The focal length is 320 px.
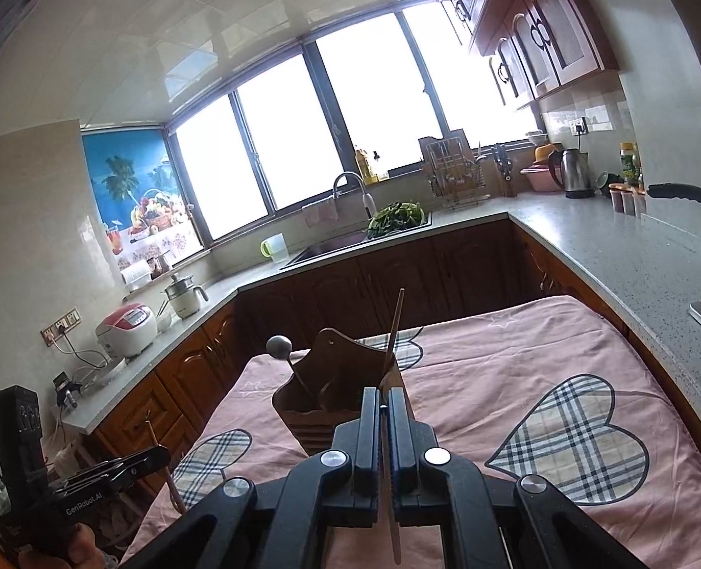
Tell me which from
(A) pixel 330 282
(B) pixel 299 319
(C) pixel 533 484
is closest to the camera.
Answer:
(C) pixel 533 484

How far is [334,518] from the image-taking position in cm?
6.4

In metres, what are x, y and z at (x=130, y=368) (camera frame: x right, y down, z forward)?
(-0.928, 0.319, 1.041)

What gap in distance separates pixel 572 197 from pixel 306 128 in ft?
5.642

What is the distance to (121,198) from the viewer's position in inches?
66.14

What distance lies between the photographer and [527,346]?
460mm

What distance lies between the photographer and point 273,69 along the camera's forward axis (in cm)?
188.1

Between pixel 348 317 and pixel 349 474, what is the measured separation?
1.514 m

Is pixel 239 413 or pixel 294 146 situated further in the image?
pixel 294 146

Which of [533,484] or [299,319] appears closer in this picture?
[533,484]

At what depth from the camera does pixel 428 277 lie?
55.27 inches

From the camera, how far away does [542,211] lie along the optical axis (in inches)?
40.52

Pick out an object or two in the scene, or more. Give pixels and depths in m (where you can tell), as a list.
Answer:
- thin metal chopstick [392, 526]
- sink [336, 246]
- grey counter [628, 240]: 0.553 m

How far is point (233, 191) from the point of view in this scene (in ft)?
7.510

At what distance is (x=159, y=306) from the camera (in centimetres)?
171.5

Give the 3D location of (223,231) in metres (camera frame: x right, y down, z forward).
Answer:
(-1.052, -0.454, 2.434)

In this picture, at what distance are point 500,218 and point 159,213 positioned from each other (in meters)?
2.236

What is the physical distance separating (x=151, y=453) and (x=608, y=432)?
46.4 cm
